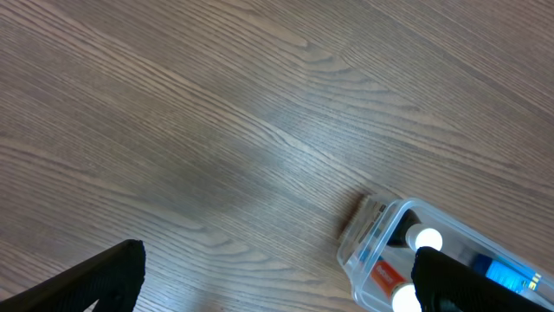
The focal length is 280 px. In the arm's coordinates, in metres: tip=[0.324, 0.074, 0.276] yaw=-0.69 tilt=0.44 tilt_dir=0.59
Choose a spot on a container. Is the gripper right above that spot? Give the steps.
Container: at (364, 248)
Where the gripper would land: (248, 175)
Offset right in the image ≈ 0.134 m
Offset up in the image ≈ -0.079 m
Image right, in the arm's axes = (cos(yaw), sin(yaw)) = (cos(-0.69), sin(-0.69)) = (0.771, -0.637)
Image up, in the arm's axes = (-sin(yaw), cos(yaw)) = (0.637, 0.771)
Move = offset right × image right + offset up × image up = 0.134 × (0.771, -0.637) + (-0.079) × (0.637, 0.771) = (0.053, -0.146) m
Target = tip + move = (0.324, 0.074) + (0.053, -0.146) = (0.377, -0.072) m
Length of the move = √(0.053² + (-0.146)²) = 0.155 m
Lined up (within 0.02 m)? 0.155 ≥ 0.02, so no
